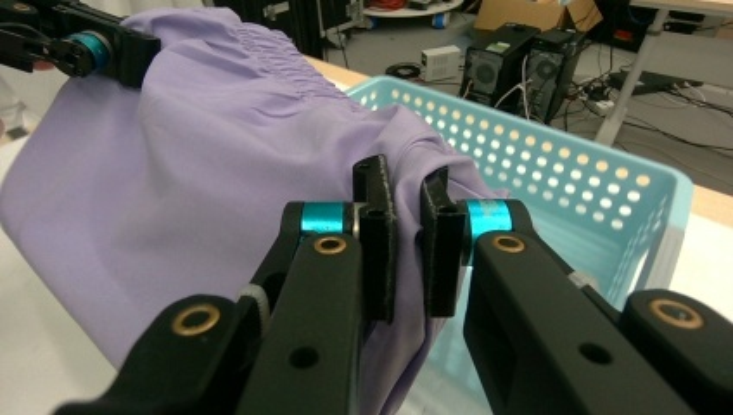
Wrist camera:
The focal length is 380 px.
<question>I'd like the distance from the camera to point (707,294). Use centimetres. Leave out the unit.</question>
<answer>29.1</answer>
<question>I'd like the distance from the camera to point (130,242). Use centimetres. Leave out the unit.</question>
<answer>15.1</answer>
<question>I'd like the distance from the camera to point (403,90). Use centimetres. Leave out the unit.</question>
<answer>39.1</answer>
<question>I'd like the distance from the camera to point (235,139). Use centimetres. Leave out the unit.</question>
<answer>12.9</answer>
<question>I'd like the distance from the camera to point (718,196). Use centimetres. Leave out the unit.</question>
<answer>39.9</answer>
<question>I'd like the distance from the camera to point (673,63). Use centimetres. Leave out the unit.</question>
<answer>138.5</answer>
